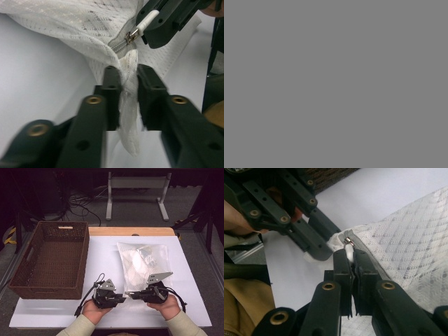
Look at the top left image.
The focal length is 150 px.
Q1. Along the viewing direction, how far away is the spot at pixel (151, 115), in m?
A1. Estimated at 0.073 metres.

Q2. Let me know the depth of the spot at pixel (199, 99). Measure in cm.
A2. The spot at pixel (199, 99) sits about 19.0 centimetres away.

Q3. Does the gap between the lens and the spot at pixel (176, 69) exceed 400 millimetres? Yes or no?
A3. No

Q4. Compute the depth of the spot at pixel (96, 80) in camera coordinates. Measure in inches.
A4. It's 6.3 inches away.

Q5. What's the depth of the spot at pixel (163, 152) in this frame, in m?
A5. Estimated at 0.143 metres.

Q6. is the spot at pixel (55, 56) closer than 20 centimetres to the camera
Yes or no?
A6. Yes

